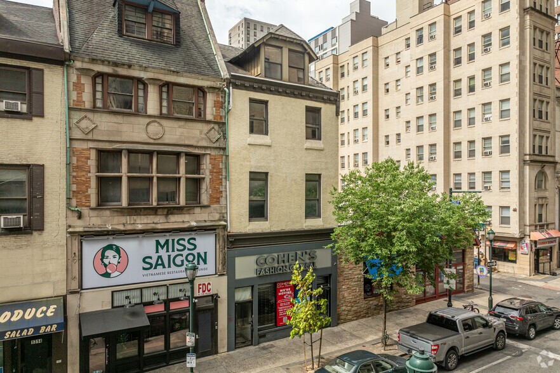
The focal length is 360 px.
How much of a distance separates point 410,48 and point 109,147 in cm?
4300

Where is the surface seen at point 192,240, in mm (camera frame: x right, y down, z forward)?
(-3795, 2315, 15664)

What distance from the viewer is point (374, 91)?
51.7 m

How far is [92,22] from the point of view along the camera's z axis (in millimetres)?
15297

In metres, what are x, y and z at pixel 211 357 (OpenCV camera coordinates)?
(-2.93, 7.34, 15.58)

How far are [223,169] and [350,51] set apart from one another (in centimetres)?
4591

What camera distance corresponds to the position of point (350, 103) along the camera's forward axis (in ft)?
183

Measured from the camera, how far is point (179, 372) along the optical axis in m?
14.3

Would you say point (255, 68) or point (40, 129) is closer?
point (40, 129)

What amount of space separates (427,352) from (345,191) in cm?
737

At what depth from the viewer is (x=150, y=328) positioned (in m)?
14.7

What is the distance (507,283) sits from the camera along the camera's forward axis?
102ft

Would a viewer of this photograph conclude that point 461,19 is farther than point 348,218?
Yes

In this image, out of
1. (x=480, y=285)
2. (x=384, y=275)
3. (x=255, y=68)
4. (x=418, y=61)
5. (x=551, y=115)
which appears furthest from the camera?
(x=418, y=61)

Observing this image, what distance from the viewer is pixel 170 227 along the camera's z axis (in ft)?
49.6

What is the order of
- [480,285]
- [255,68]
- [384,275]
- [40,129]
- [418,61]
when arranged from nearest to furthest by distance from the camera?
[40,129]
[384,275]
[255,68]
[480,285]
[418,61]

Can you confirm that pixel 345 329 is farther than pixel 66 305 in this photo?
Yes

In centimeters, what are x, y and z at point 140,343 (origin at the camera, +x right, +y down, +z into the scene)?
(-551, 622, 1436)

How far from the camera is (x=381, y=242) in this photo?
15.8 meters

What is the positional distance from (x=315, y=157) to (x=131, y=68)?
31.4ft

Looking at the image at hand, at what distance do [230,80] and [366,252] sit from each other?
9897 mm

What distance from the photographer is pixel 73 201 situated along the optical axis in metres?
13.6

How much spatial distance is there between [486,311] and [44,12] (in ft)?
93.4
